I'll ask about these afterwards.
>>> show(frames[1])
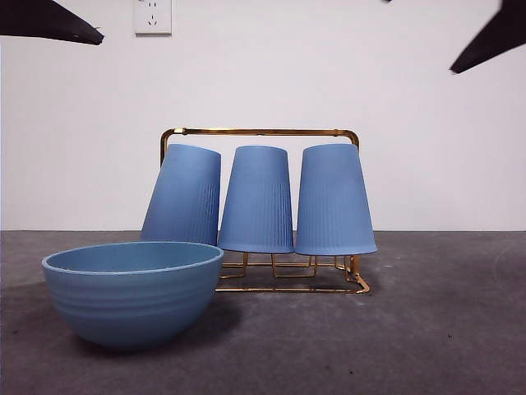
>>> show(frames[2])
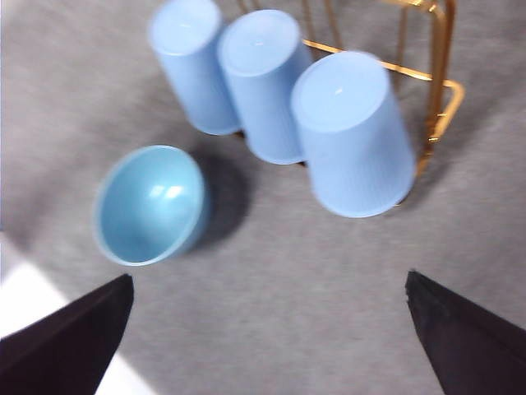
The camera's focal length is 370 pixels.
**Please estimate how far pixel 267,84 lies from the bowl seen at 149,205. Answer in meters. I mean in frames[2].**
About 0.223 meters, straight-line.

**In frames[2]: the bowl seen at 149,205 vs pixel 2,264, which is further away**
Pixel 2,264, it's more distant.

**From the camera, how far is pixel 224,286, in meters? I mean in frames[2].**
Looks like 0.366 meters.

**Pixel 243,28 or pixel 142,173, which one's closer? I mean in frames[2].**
Looks like pixel 243,28.

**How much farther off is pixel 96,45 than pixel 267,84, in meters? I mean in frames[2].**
My estimate is 0.305 meters.

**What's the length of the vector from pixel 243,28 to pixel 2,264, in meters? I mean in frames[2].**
My estimate is 0.447 meters.

